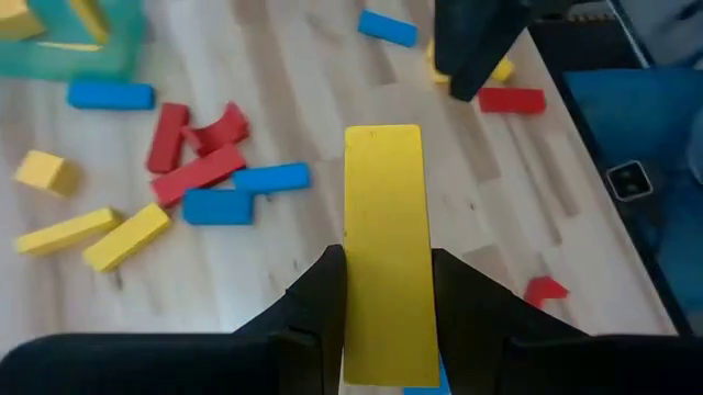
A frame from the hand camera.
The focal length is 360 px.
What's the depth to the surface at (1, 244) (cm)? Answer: The surface at (1, 244) sits about 31.8 cm away.
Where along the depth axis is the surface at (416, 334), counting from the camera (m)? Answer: About 0.093 m from the camera.
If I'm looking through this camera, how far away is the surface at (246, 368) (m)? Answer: Around 0.035 m.
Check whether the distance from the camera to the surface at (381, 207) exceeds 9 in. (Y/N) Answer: N
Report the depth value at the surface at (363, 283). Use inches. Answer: That's 3.8 in.
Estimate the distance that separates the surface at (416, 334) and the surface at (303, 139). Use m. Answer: Just about 0.335 m.
